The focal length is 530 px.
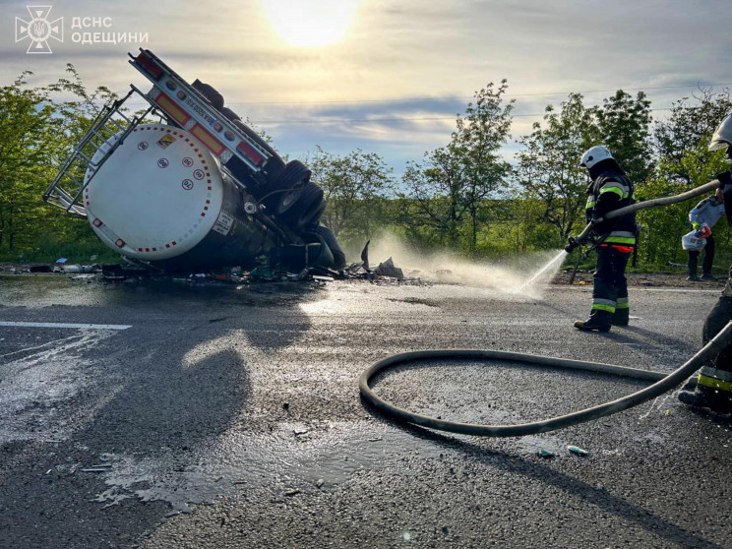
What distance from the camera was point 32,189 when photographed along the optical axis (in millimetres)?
12805

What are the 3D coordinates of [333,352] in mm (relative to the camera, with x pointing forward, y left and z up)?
(4547, 284, -674)

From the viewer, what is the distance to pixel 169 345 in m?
4.72

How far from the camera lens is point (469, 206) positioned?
1555 cm

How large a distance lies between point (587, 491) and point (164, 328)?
4.37 metres

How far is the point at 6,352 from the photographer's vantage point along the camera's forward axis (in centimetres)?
441

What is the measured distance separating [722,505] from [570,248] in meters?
4.19

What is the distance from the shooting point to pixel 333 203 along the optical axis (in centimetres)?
1644

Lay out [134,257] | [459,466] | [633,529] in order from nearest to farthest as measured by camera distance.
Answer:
[633,529], [459,466], [134,257]

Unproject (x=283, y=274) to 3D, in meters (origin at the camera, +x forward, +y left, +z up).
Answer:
(9.26, 1.44, 0.01)

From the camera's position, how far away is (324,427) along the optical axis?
2980 mm

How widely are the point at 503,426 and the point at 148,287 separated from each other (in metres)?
6.74

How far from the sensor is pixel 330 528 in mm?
2033

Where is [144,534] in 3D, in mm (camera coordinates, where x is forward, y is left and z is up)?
(1979, 832, -976)

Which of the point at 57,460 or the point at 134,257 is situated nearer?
the point at 57,460

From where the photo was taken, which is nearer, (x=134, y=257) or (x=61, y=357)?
(x=61, y=357)

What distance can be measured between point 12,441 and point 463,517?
2328 mm

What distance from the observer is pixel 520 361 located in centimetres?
430

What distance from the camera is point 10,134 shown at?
40.8ft

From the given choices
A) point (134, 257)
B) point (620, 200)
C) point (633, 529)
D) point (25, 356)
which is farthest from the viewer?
point (134, 257)

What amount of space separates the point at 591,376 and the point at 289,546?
9.38 ft

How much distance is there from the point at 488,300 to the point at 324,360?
376 cm

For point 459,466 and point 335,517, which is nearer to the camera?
point 335,517
